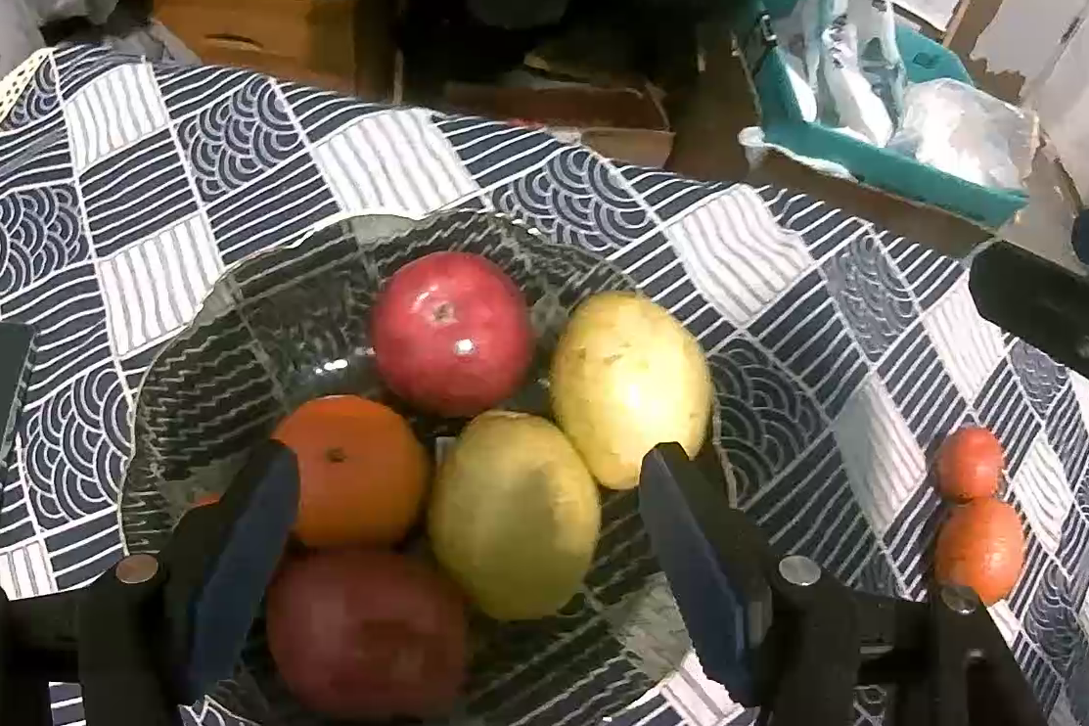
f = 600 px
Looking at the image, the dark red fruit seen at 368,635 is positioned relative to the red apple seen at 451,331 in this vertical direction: down.
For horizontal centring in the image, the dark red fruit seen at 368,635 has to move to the right.
